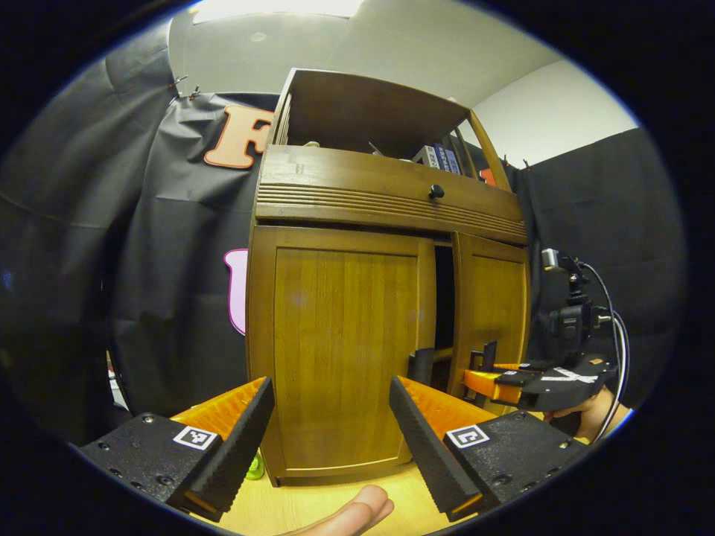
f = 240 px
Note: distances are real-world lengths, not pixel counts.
The distance from the spot at <478, 187> to the spot at <334, 134> is 545 millimeters.
The range from the camera to the spot at <478, 187> is 418 millimeters.
From the viewpoint of this photo, the spot at <246, 326> is 259 millimeters away.
Of the two, the spot at <362, 192> and the spot at <334, 134>, the one nearest the camera is the spot at <362, 192>.
The Euclidean distance from the spot at <305, 260> to the spot at <330, 302> measures 68 millimeters.
The spot at <227, 342> and the spot at <246, 326> sit about 411 millimeters from each other.
The spot at <227, 342> sits 564 millimeters from the camera.
